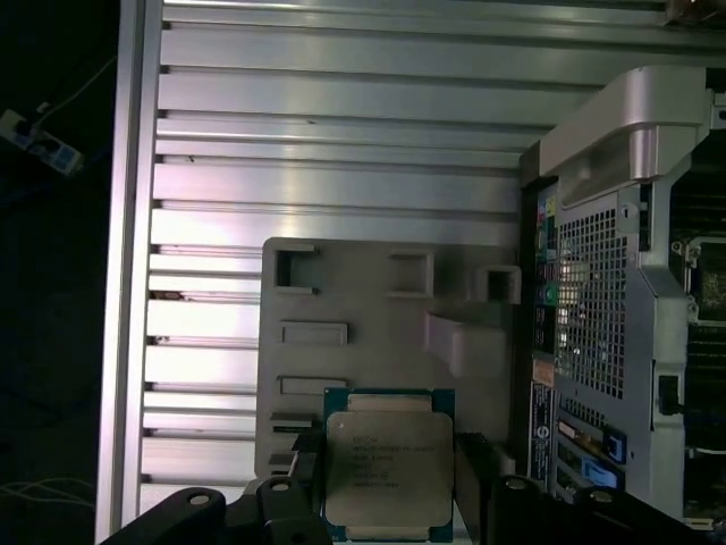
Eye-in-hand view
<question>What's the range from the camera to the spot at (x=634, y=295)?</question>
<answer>9.5 inches.</answer>
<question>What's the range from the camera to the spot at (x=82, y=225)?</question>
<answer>46.6 inches.</answer>
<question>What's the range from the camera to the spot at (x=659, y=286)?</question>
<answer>9.0 inches.</answer>
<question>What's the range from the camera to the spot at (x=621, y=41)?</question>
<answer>15.8 inches.</answer>
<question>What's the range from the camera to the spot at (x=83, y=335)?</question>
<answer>46.3 inches.</answer>
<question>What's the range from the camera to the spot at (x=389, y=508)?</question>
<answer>5.7 inches.</answer>
